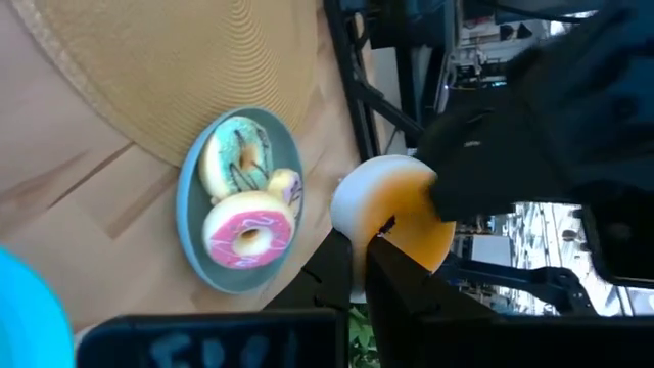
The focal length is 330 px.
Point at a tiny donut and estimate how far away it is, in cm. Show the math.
Location: (248, 229)
Endpoints: (203, 230), (294, 230)
Apparent size = 294 - 203 = 91 px
True size ~ 8.6 cm
Depth = focal length * true size / apparent size = 330 * 8.6 / 91 = 31.2 cm
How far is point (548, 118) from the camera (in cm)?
11.5
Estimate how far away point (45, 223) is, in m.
0.212
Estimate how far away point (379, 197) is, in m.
0.106
